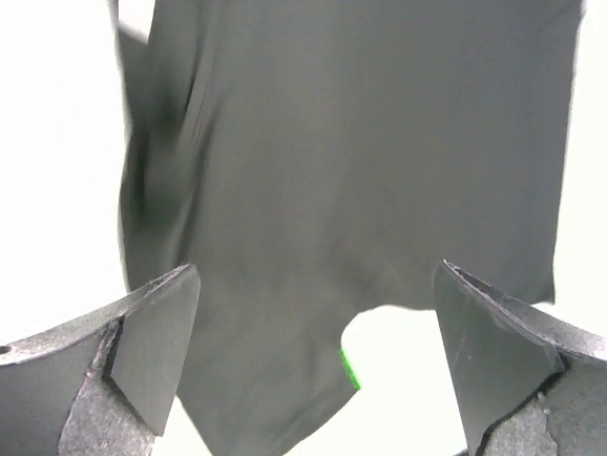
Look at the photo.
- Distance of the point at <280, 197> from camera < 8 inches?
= No.
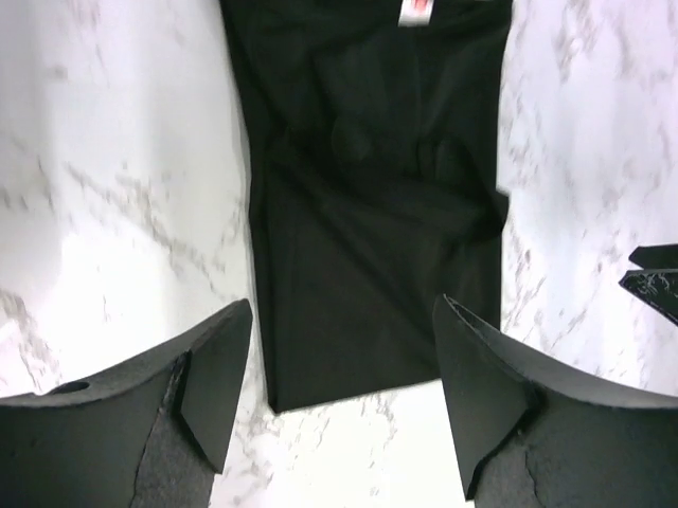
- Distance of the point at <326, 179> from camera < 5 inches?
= No.
